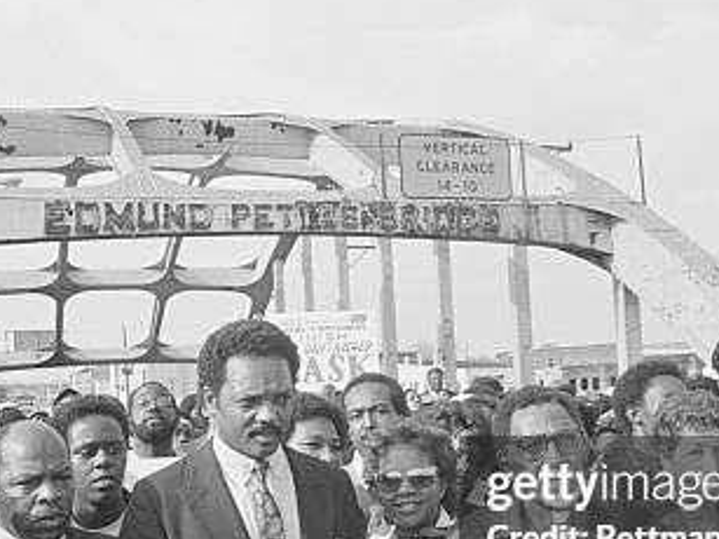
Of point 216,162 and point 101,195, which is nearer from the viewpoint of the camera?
point 101,195

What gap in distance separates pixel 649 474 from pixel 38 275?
3238cm

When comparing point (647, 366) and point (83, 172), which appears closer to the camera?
point (647, 366)

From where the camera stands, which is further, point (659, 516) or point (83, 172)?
point (83, 172)

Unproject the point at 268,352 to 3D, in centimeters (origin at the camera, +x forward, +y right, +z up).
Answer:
(270, -23, -21)

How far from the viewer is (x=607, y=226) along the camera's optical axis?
689 inches

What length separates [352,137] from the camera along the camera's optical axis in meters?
18.8

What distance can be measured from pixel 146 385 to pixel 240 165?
16.3m

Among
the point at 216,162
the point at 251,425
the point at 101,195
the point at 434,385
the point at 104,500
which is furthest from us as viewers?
the point at 216,162

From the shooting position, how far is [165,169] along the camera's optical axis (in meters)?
22.3

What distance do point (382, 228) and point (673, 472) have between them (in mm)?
13209

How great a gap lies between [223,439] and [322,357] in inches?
353

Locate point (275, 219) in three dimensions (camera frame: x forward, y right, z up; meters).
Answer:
(15.85, -1.22, 0.72)

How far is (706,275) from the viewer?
1682 cm

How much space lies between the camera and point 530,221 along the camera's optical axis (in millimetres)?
16826

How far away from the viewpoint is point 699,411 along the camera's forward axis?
3.01 m

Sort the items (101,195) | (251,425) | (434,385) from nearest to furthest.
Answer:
(251,425) < (434,385) < (101,195)

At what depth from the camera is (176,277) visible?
35.5 metres

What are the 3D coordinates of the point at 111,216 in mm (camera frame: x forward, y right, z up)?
(15393, -3501, 740)

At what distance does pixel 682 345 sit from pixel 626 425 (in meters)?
14.1

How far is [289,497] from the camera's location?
269cm

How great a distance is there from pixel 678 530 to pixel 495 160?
13.3 meters

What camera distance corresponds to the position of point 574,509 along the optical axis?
2609 millimetres
